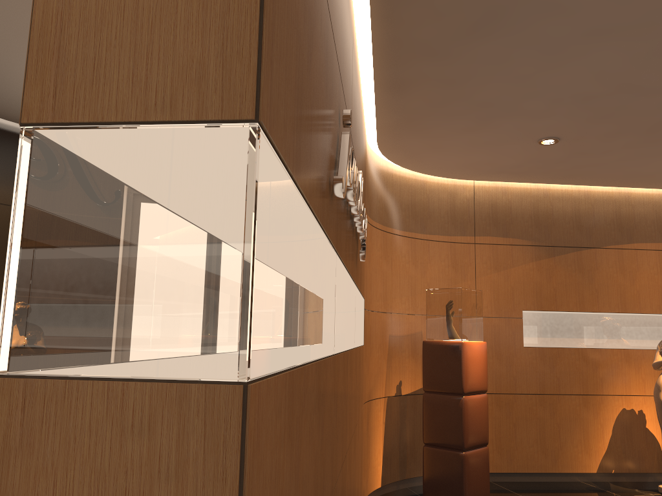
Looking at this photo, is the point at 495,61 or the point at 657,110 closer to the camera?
the point at 495,61

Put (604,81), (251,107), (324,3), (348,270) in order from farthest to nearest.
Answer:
(604,81), (348,270), (324,3), (251,107)

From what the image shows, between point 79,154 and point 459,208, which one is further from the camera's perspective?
point 459,208

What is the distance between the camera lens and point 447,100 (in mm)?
4354

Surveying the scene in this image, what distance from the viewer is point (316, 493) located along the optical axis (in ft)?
5.43

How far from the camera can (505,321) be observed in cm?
643

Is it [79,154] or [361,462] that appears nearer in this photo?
[79,154]

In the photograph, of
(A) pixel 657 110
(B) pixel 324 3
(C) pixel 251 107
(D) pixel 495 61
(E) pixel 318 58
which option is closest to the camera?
(C) pixel 251 107

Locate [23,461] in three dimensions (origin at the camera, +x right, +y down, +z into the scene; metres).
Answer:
(-0.46, 0.32, 0.85)

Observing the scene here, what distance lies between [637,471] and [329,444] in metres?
5.73

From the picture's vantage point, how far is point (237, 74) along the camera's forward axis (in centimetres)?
92

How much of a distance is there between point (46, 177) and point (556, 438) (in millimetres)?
6486

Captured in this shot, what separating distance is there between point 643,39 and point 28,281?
3.67 m

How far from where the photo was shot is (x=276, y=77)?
3.37 feet

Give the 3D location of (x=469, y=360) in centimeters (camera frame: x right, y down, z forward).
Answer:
(128, 104, 531)

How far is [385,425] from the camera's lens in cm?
563

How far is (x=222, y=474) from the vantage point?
0.82m

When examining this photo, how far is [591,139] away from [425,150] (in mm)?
1468

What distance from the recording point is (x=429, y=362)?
5.47 metres

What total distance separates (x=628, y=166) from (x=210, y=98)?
5.97m

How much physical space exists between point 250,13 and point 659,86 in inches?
159

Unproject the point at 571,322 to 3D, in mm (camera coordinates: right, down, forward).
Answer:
(2729, 846, 6497)

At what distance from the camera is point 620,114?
179 inches
